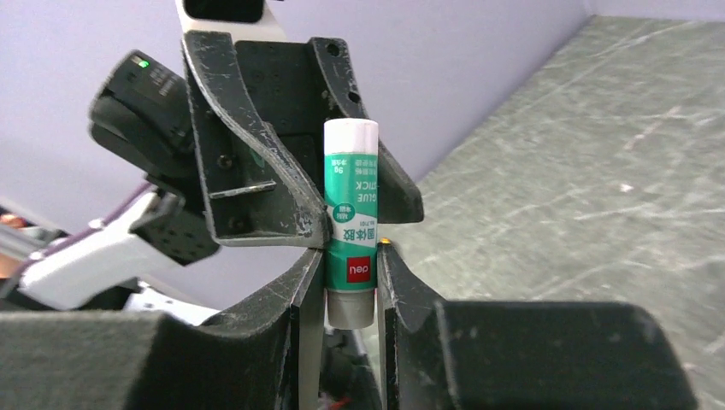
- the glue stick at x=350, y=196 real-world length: 7.4 cm.
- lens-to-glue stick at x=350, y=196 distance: 12.9 cm.
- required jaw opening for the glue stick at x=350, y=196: 1.6 cm.
